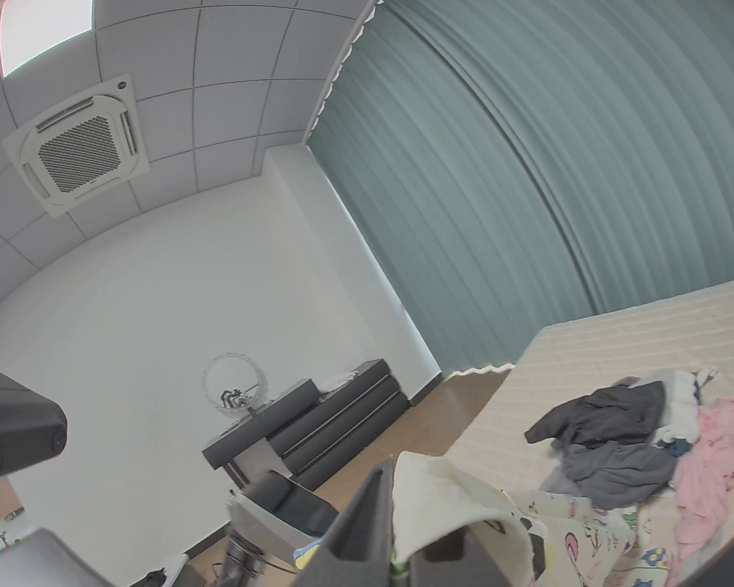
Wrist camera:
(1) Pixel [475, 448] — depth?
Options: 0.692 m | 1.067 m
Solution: 0.692 m
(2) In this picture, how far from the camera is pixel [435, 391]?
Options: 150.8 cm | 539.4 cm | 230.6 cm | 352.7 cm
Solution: 230.6 cm
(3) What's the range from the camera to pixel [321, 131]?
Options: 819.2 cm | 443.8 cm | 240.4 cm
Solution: 240.4 cm
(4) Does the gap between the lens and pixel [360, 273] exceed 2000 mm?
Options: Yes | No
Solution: Yes
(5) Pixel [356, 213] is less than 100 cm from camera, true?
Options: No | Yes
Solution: No
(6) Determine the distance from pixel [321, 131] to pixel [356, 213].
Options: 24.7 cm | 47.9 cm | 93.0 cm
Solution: 93.0 cm
